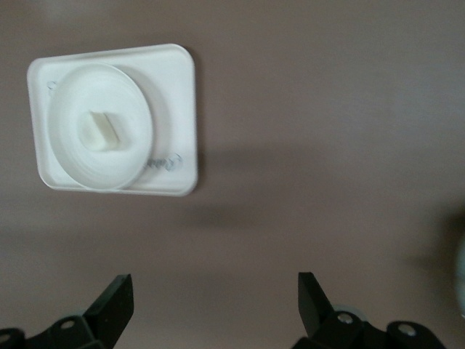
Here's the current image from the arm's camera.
jaws-to-plate at pixel 96,87 translation (inches; count left and down and forward as positive)	+8.2, -6.6, +12.2
